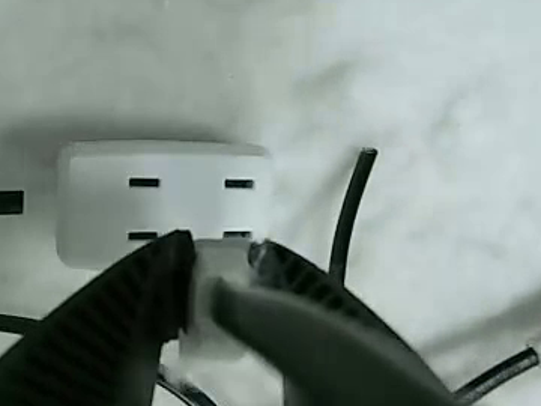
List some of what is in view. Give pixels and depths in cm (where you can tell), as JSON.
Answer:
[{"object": "white outlet socket", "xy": [163, 203], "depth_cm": 15.6}, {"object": "small white two-prong plug", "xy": [211, 316]}]

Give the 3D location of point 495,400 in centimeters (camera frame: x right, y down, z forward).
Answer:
(6.0, 5.3, 18.7)

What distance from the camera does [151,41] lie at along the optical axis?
16.6 cm

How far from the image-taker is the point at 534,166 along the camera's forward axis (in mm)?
183

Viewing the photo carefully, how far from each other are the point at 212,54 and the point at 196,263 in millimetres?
67

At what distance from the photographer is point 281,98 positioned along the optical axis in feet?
0.564

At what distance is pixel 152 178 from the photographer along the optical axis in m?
0.155

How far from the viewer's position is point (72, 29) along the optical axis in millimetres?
163

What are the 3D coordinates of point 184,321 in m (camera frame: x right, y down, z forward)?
(-0.016, 0.021, 0.123)

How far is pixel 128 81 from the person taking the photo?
0.166 m

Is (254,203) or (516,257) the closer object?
(254,203)

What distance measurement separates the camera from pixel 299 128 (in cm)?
17.3

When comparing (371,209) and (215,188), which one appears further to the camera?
(371,209)

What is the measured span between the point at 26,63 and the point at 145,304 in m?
0.082

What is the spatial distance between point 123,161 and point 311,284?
6.0cm

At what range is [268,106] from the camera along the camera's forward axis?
0.172 metres

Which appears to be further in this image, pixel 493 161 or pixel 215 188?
pixel 493 161

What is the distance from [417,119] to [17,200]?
0.103 m
